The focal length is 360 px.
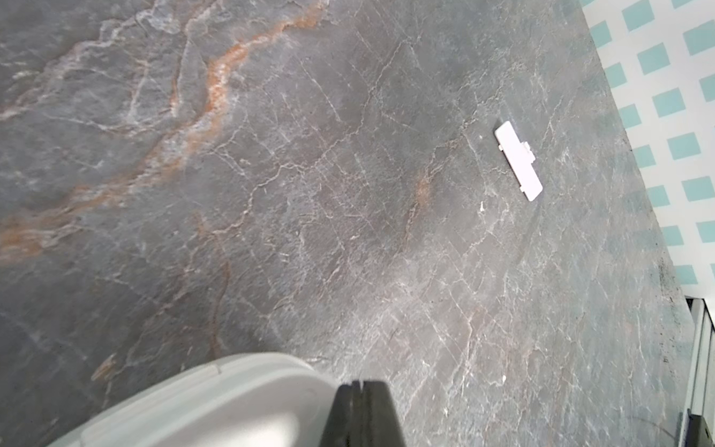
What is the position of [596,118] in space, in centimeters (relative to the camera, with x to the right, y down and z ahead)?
(27.2, -11.2, 40.4)

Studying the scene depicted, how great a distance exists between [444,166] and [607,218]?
25.1 centimetres

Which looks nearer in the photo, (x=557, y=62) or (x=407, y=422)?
(x=407, y=422)

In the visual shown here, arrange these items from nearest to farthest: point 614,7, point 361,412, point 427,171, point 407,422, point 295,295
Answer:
1. point 361,412
2. point 295,295
3. point 407,422
4. point 427,171
5. point 614,7

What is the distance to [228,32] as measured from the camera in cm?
14.0

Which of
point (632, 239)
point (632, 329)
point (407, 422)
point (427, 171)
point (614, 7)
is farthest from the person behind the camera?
point (614, 7)

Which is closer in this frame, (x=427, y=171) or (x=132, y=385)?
(x=132, y=385)

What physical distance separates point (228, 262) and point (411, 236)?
9.3 cm

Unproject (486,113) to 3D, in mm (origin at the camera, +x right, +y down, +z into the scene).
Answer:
(91, -74, 253)

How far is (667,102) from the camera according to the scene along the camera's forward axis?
48.5 cm

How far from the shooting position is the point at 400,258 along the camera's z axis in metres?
0.18

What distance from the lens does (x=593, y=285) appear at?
0.31 m

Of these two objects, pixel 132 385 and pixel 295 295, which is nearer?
pixel 132 385

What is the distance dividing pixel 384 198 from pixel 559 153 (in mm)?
224

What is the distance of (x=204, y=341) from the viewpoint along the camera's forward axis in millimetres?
117

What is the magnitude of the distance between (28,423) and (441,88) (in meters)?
0.23

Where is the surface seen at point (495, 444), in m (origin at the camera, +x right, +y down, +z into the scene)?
(0.073, 0.108, 0.195)

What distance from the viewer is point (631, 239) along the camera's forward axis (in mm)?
395

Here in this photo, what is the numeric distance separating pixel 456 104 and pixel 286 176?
0.450 ft

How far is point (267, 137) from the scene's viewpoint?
143mm

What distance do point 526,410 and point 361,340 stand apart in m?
0.13

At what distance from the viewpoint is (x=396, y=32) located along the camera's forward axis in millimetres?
205

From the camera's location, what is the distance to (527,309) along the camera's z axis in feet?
0.78
